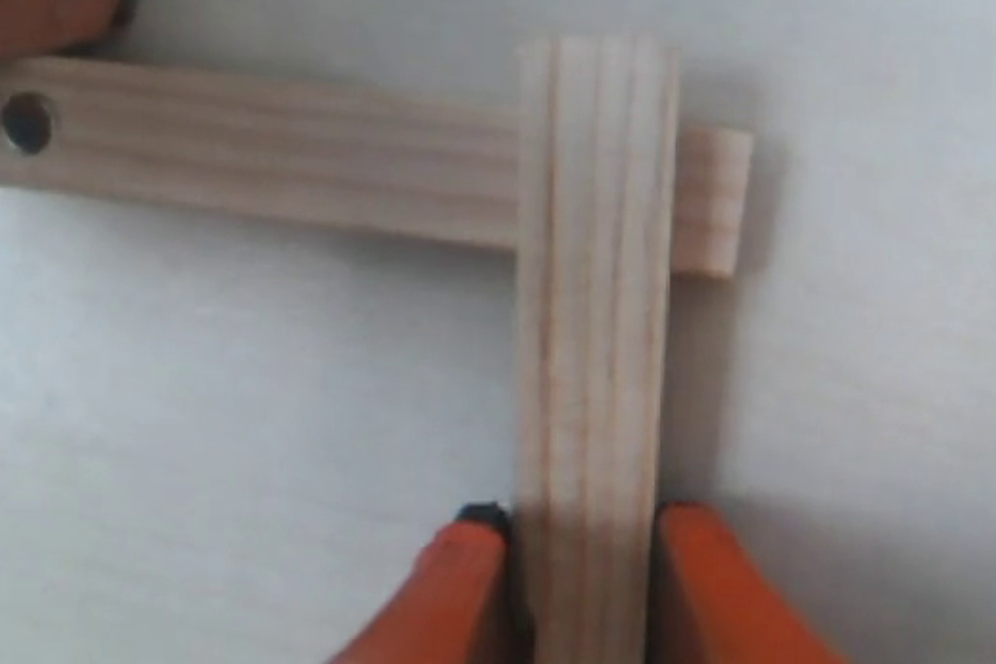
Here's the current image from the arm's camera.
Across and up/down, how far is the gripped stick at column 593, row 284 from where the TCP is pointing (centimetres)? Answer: 0 centimeters right, then 4 centimeters up
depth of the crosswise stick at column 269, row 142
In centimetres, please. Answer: About 11 centimeters
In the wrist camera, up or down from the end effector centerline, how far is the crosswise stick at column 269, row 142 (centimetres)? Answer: 5 centimeters up
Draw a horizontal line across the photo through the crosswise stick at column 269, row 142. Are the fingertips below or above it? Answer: Below
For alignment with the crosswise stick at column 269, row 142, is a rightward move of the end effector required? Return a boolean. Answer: False
